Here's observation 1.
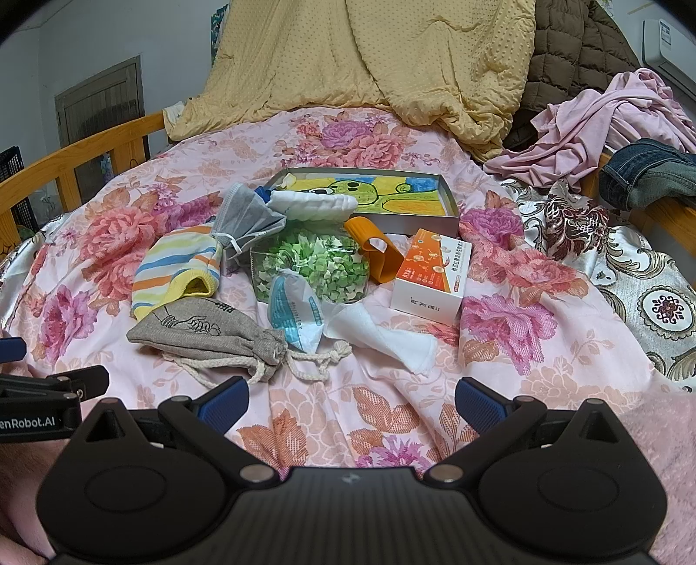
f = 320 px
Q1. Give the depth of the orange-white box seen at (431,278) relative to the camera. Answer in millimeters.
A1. 344

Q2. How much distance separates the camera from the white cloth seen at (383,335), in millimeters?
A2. 273

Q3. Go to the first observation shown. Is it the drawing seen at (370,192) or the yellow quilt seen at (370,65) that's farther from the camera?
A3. yellow quilt

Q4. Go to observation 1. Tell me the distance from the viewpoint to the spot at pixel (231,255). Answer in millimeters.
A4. 388

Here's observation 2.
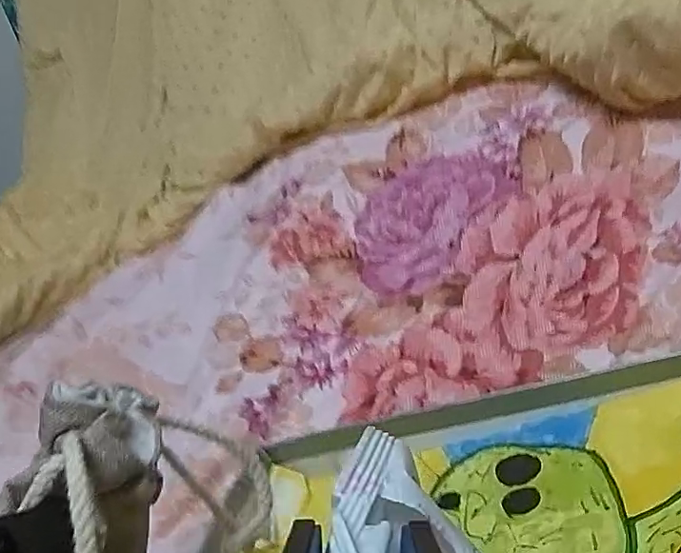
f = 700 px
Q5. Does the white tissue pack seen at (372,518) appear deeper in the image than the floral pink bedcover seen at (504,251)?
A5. No

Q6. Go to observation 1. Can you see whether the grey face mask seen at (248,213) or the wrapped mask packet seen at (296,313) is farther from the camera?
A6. grey face mask

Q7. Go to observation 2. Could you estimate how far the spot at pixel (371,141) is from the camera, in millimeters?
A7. 598

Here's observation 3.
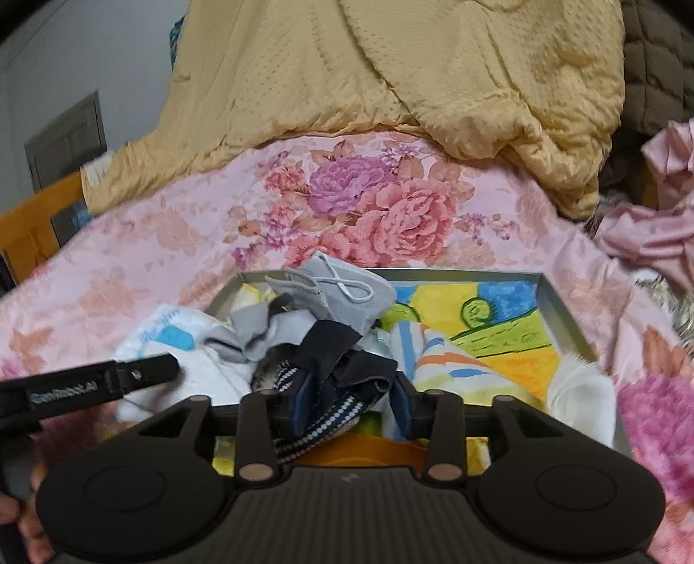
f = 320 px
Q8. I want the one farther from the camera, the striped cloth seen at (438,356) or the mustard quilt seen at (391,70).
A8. mustard quilt

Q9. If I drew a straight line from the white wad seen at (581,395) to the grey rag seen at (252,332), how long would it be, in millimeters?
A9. 202

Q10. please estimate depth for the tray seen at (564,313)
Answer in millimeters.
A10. 257

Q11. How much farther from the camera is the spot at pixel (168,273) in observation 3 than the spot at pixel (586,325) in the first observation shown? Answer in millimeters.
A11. 96

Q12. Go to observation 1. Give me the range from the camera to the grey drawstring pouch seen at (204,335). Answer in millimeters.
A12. 252

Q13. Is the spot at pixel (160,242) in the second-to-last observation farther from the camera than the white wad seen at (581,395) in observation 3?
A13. Yes

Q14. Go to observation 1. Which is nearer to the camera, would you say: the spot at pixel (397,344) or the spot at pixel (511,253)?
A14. spot at pixel (397,344)

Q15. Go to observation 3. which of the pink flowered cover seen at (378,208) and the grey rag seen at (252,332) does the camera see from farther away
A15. pink flowered cover

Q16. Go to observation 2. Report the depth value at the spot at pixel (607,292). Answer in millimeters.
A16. 436

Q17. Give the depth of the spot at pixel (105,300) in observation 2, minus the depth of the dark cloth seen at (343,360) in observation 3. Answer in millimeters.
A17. 463

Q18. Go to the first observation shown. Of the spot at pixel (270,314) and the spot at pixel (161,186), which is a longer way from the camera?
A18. spot at pixel (161,186)

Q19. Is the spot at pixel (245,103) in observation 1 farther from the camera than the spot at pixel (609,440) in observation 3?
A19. Yes

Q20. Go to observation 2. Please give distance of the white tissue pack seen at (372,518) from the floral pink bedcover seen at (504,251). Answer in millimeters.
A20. 386

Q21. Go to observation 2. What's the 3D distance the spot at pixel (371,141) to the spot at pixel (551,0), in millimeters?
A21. 193

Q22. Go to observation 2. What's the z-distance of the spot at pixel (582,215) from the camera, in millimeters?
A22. 479

